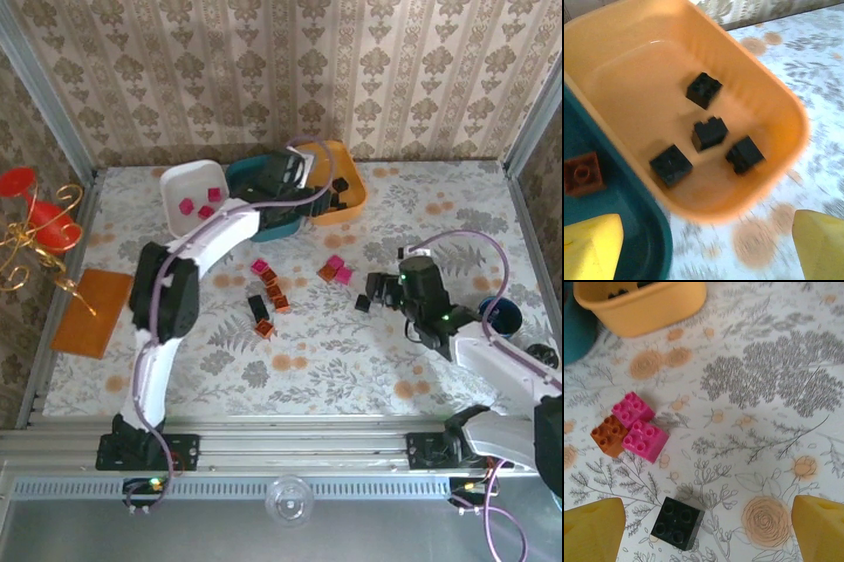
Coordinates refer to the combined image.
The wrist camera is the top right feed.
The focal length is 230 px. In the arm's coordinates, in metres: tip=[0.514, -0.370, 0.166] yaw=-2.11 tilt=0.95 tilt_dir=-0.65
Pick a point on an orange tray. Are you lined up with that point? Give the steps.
Orange tray: at (573, 30)
Where the gripper would land, going straight down: (684, 243)
Gap right in the image ≈ -0.121 m
Gap up in the image ≈ 0.188 m
Image right, in the arm's axes = (cos(yaw), sin(yaw)) = (cos(-2.11), sin(-2.11)) = (-0.513, -0.858)
Image up, in the arm's axes = (-sin(yaw), cos(yaw)) = (0.858, -0.513)
Move = gap right × image right + gap up × image up = -0.121 × (-0.513, -0.858) + 0.188 × (0.858, -0.513) = (0.223, 0.007) m
New position = tip + move = (0.514, -0.370) + (0.223, 0.007) = (0.737, -0.363) m
Distance to move = √(0.223² + 0.007²) = 0.223 m
Lined up (within 0.02 m)? 0.223 ≥ 0.02, so no
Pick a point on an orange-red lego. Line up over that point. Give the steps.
Orange-red lego: at (582, 172)
Where the gripper would land, going straight down: (684, 243)
Gap right in the image ≈ -0.097 m
Gap up in the image ≈ 0.057 m
Image right, in the arm's axes = (cos(yaw), sin(yaw)) = (cos(-2.11), sin(-2.11)) = (-0.513, -0.858)
Image up, in the arm's axes = (-sin(yaw), cos(yaw)) = (0.858, -0.513)
Move = gap right × image right + gap up × image up = -0.097 × (-0.513, -0.858) + 0.057 × (0.858, -0.513) = (0.099, 0.054) m
New position = tip + move = (0.514, -0.370) + (0.099, 0.054) = (0.613, -0.316) m
Distance to move = √(0.099² + 0.054²) = 0.113 m
Lined up already (within 0.02 m)? 0.113 ≥ 0.02, so no
